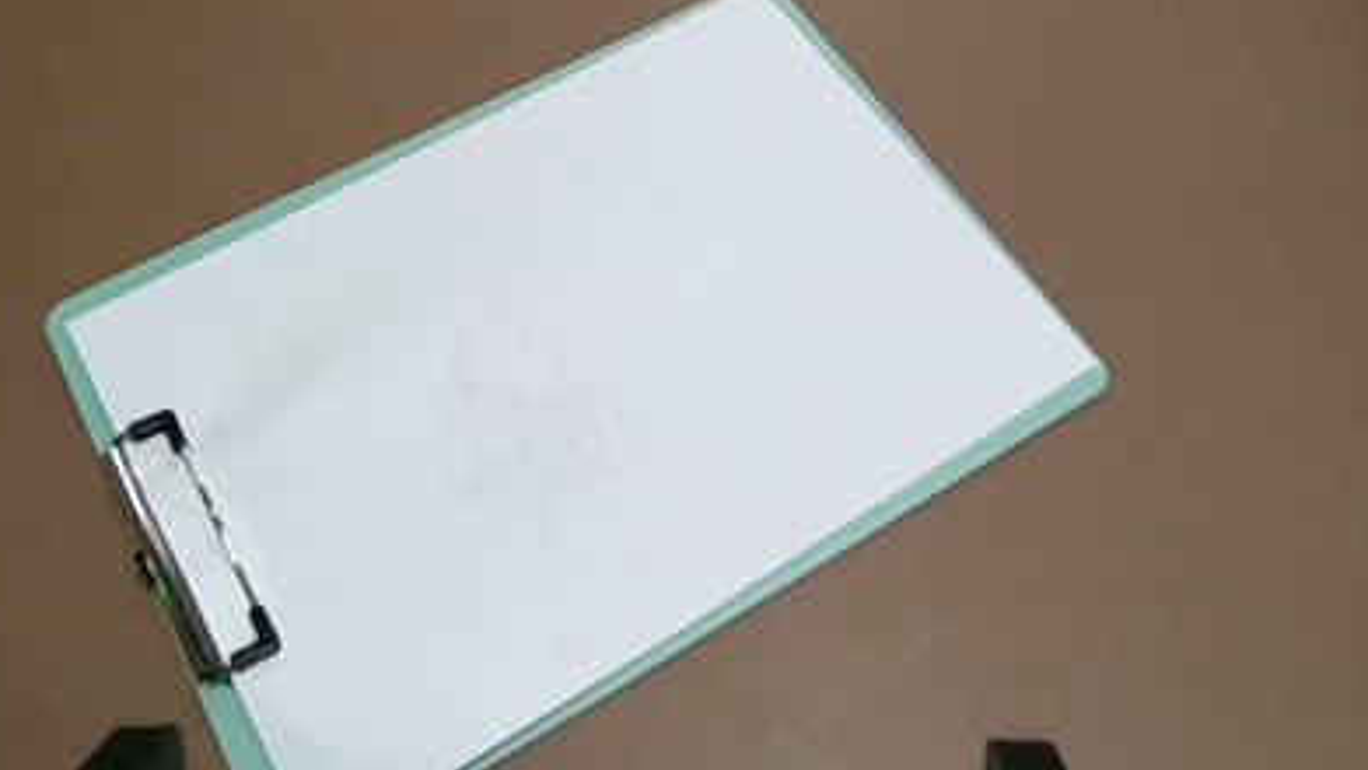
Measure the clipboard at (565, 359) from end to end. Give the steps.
Actual span ≈ 30.7 cm
Edges: (166, 602), (917, 147)
Apparent span = √((917 - 166)² + (602 - 147)²) = 878 px
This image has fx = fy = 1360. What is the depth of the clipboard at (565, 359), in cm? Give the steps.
Distance from the camera = focal length × actual span / apparent span = 1360 × 30.7 / 878 = 47.6 cm
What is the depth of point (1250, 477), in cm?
45.0
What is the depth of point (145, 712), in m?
0.41
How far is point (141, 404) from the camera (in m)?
0.46
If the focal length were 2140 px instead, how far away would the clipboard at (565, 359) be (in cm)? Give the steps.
Distance from the camera = focal length × actual span / apparent span = 2140 × 30.7 / 878 = 74.8 cm
